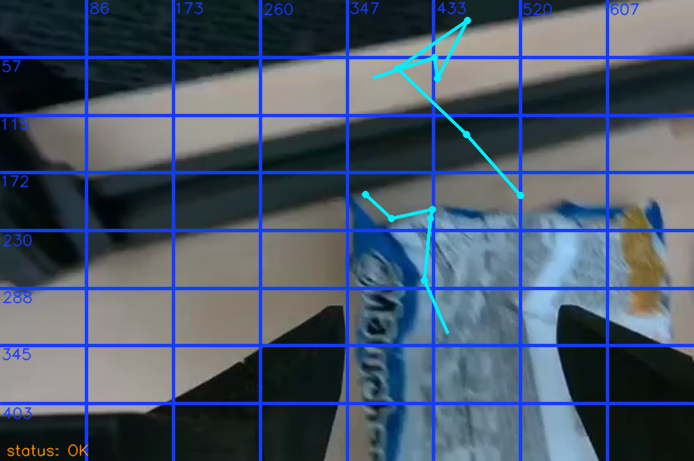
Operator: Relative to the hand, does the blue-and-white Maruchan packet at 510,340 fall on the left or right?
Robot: Right, I think.
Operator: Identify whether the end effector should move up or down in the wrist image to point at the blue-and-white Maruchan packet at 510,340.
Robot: I'd say down.
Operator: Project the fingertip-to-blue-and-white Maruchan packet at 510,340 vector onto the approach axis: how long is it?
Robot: Close to 1.6 cm.
